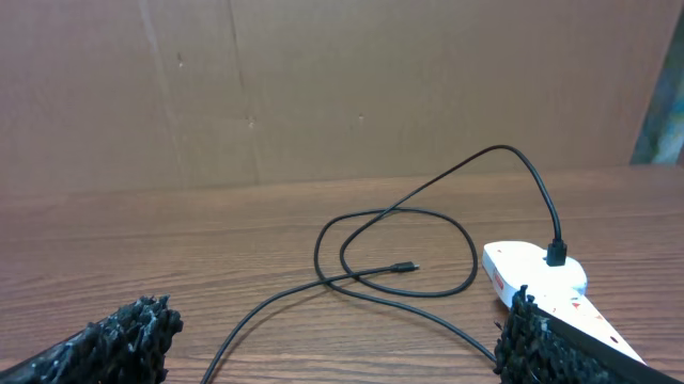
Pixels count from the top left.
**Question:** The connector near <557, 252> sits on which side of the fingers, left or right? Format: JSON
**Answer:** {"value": "right"}

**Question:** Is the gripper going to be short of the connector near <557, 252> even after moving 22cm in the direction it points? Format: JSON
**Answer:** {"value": false}

